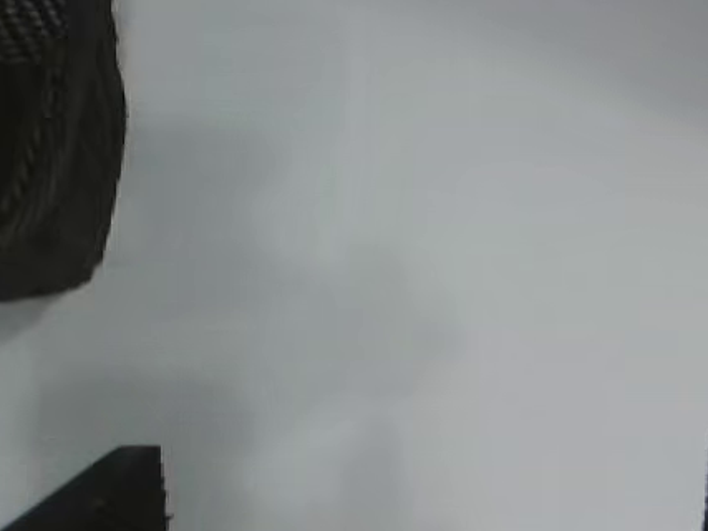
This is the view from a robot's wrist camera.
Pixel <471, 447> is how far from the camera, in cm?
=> 35.0
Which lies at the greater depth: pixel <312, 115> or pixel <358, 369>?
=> pixel <312, 115>
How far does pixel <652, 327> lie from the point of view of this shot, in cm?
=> 37.1
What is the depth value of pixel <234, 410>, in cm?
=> 37.2
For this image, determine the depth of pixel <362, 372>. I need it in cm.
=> 37.6
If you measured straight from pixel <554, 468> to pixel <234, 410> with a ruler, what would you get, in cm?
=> 13.8
